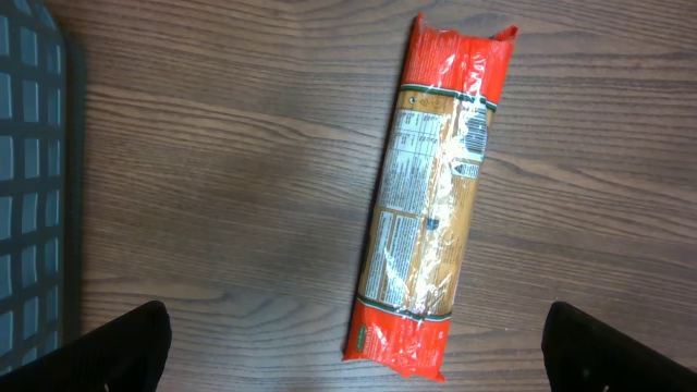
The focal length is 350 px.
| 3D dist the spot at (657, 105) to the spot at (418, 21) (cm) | 24 |
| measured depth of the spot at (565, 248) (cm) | 33 |
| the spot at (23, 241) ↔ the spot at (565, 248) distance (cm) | 43 |
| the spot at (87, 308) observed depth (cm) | 32 |
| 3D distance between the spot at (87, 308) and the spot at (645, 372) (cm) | 39 |
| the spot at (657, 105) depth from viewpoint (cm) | 32 |
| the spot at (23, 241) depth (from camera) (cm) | 22 |
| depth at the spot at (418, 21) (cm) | 29 |
